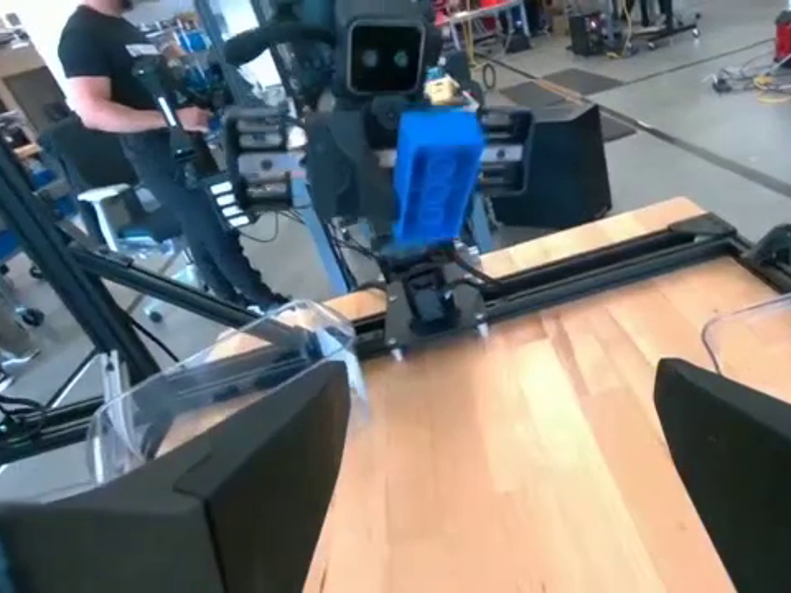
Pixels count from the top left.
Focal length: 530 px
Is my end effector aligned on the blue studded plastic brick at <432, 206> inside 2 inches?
yes
